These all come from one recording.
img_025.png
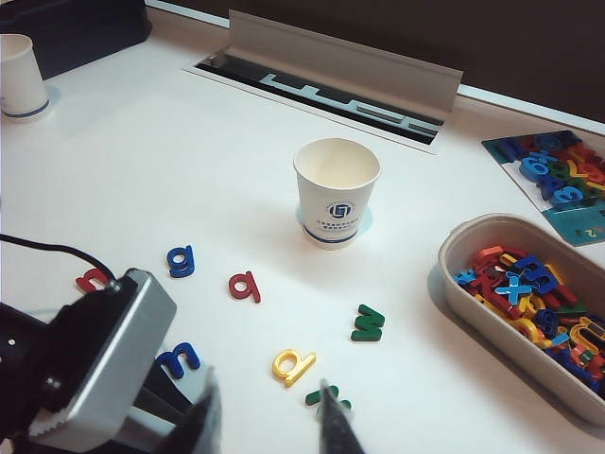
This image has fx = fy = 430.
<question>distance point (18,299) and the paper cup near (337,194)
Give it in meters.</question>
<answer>Around 0.280 meters.</answer>
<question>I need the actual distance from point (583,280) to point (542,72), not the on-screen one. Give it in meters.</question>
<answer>Around 0.306 meters.</answer>
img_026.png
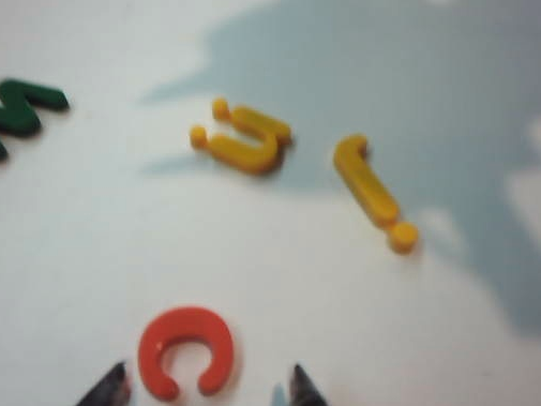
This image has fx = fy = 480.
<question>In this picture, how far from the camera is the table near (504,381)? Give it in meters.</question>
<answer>Around 0.125 meters.</answer>
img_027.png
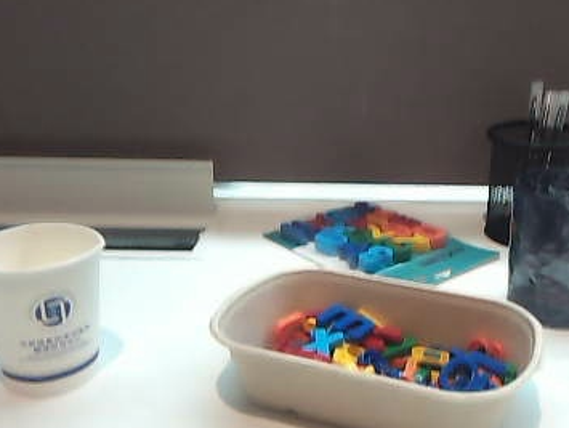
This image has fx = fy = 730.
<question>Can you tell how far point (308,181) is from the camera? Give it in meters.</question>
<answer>Around 0.745 meters.</answer>
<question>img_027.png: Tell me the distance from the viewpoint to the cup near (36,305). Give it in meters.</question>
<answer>Around 0.422 meters.</answer>
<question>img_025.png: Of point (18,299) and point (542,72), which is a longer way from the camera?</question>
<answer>Point (542,72).</answer>
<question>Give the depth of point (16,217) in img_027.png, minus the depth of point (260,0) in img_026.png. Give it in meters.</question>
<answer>0.537 meters.</answer>
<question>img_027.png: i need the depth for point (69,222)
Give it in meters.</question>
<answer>Around 0.724 meters.</answer>
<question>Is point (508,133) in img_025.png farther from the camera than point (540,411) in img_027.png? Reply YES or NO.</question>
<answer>YES.</answer>
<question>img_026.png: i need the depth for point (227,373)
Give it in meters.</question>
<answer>Around 0.120 meters.</answer>
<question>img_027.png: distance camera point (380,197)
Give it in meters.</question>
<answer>Around 0.760 meters.</answer>
